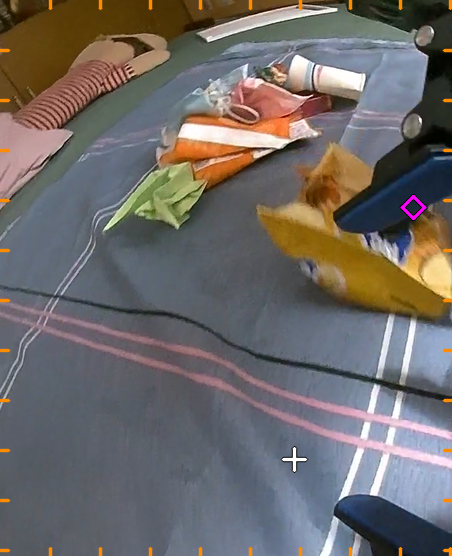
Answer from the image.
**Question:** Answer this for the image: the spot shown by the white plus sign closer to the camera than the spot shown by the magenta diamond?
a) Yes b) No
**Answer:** b

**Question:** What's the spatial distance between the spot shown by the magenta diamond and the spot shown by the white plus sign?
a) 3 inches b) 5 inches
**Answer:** b

